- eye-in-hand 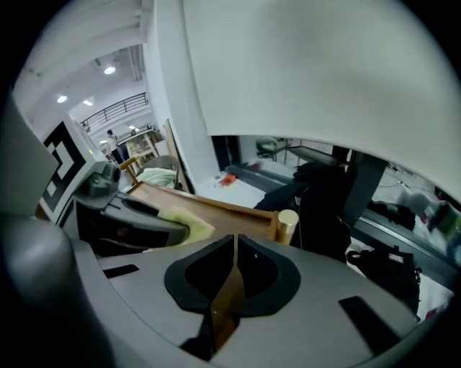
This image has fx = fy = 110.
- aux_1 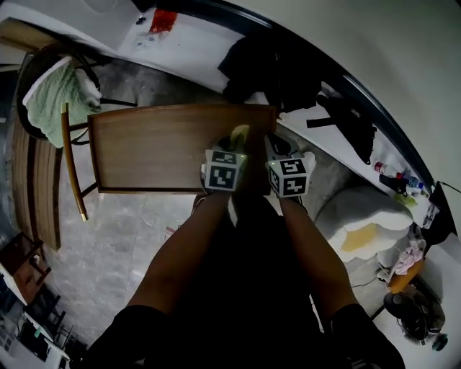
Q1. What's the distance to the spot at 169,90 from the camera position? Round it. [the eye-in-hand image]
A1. ~0.51 metres

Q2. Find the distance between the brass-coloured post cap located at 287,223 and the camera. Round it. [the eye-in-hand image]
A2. ~0.12 metres

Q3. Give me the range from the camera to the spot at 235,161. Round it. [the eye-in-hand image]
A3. ~1.01 metres

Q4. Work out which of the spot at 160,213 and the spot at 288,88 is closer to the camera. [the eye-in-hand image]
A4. The spot at 160,213

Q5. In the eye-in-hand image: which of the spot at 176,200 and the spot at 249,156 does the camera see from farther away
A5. The spot at 249,156

